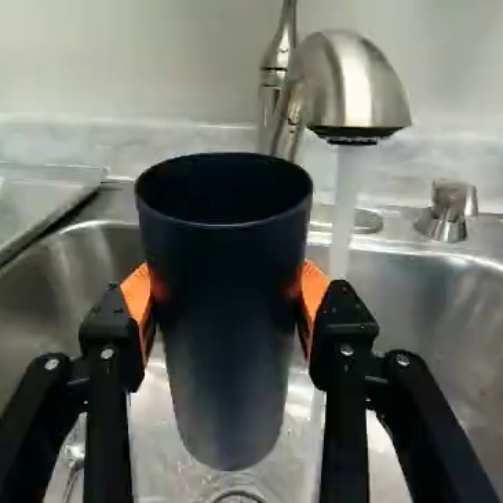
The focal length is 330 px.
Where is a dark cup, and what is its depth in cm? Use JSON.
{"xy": [212, 196], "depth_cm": 17.8}
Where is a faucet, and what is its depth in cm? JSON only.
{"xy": [343, 94], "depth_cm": 15.9}
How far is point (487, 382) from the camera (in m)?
0.352
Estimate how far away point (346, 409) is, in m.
0.103
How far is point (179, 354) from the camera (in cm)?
15.0
